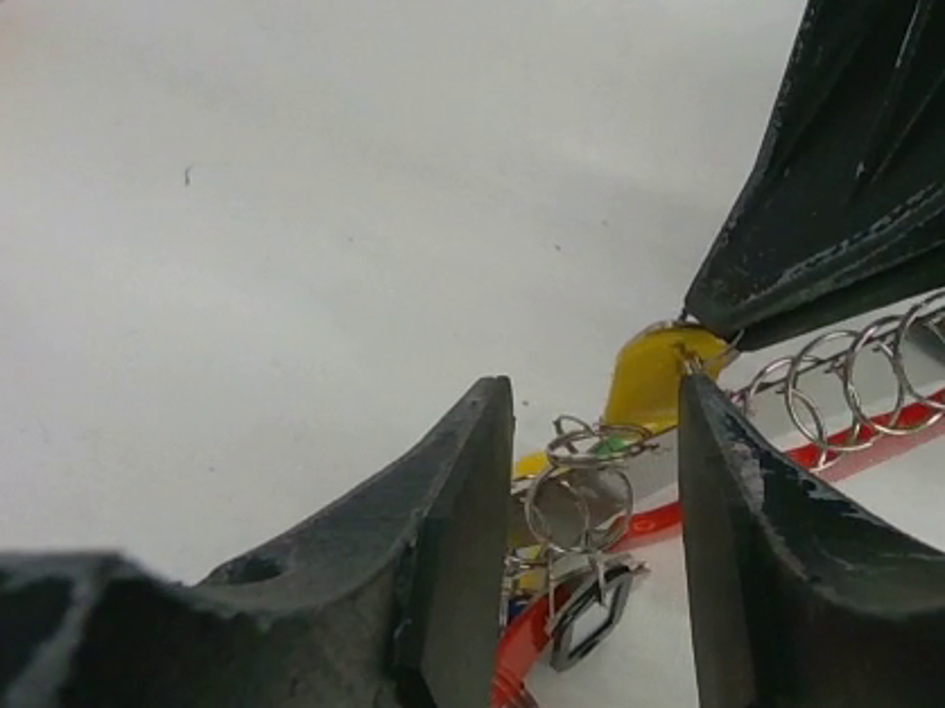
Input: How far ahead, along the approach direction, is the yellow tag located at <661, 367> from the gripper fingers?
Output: 1.2 centimetres.
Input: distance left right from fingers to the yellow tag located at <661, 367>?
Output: Right by 1.3 centimetres.
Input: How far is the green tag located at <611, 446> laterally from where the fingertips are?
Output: Right by 0.3 centimetres.
